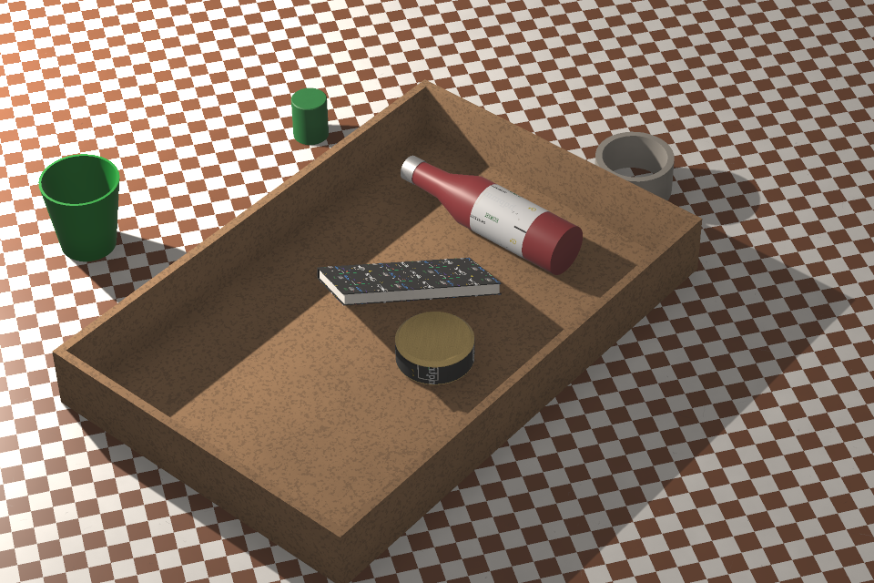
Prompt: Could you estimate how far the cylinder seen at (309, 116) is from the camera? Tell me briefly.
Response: 2.63m, roughly.

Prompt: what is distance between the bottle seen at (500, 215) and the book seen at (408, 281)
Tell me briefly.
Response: 0.16m or so.

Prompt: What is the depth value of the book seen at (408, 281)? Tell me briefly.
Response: It's roughly 2.38m from the lens.

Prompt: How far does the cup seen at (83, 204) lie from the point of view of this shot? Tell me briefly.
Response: Approximately 2.44m.

